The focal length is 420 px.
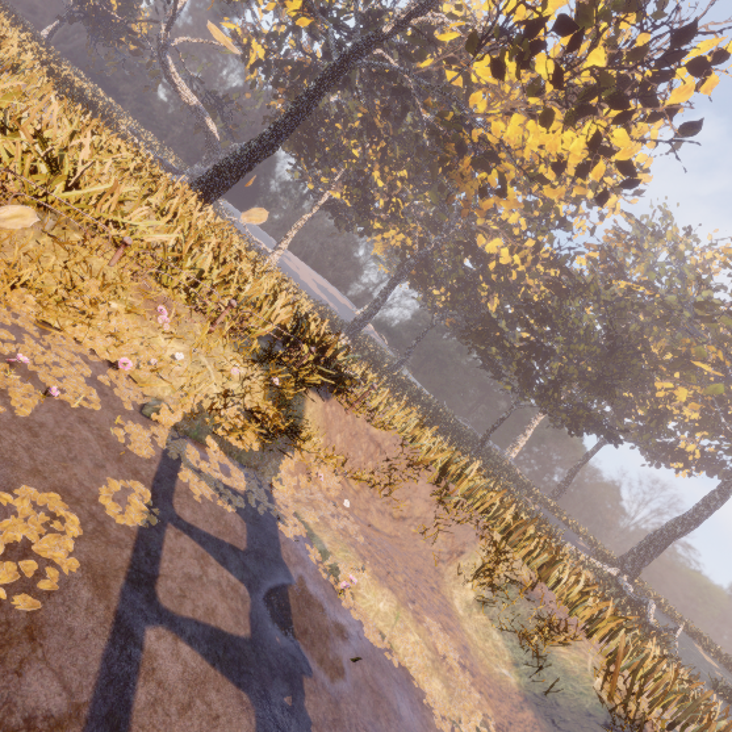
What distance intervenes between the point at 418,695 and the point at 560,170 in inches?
773

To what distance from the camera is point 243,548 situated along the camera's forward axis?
525cm

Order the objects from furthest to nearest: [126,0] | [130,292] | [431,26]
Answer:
1. [126,0]
2. [431,26]
3. [130,292]

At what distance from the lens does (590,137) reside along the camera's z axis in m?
17.1

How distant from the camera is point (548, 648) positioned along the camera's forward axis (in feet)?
29.1

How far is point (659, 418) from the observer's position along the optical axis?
3997 centimetres

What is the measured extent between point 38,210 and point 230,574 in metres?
6.18

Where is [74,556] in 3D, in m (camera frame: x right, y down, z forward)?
(-2.36, 1.53, 3.31)

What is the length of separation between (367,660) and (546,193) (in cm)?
2432

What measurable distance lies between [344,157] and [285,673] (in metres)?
38.5

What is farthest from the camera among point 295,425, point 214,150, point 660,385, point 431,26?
point 214,150

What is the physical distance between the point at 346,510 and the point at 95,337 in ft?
18.6

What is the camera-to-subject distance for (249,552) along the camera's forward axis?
528 centimetres

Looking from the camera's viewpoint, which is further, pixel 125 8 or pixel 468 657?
pixel 125 8

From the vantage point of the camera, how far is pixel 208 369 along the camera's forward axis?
7.27 m

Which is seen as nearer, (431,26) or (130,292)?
(130,292)

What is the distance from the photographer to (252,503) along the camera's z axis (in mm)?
6306

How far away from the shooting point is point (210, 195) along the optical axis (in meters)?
17.8

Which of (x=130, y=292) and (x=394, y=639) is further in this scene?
(x=130, y=292)

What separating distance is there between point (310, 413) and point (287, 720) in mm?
6045

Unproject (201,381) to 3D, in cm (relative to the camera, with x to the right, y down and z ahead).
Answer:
(-275, 26, 689)

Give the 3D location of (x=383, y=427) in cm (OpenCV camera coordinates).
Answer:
(43, 166, 1142)

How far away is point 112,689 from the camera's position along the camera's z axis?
2787 mm
